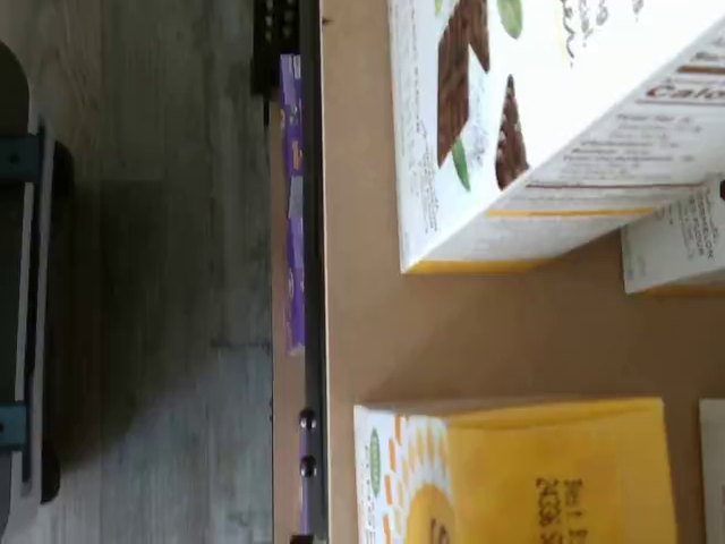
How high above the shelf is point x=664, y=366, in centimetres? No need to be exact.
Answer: 0
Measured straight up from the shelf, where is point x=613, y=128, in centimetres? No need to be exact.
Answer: 15
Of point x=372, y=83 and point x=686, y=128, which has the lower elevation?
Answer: point x=372, y=83
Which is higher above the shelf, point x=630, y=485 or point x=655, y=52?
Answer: point x=655, y=52
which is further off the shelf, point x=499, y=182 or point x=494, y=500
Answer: point x=494, y=500
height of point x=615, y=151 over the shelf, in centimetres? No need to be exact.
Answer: 14
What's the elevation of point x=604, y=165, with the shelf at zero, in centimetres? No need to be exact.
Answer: 13
